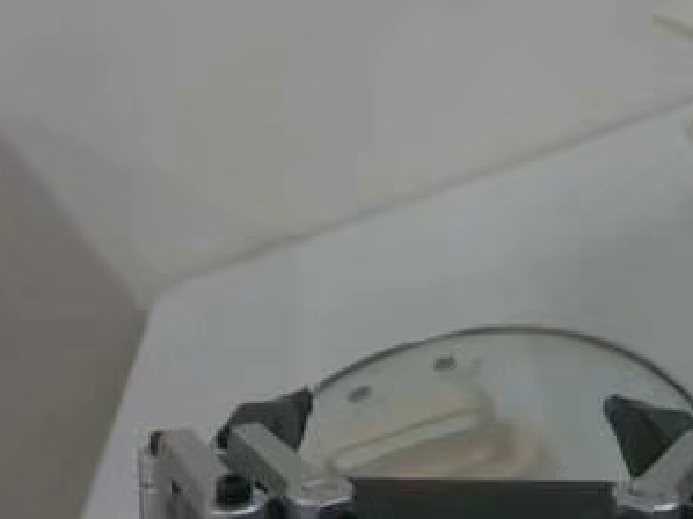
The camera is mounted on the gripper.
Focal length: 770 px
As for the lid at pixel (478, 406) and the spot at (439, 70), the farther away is the spot at (439, 70).
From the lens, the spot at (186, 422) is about 526 millimetres away.
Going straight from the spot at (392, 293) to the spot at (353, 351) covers 65 millimetres.
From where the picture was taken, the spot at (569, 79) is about 649 millimetres away.
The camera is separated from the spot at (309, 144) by 672 millimetres.
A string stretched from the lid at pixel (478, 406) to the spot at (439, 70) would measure 377 millimetres.
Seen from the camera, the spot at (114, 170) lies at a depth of 682 millimetres.
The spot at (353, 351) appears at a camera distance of 526 millimetres.
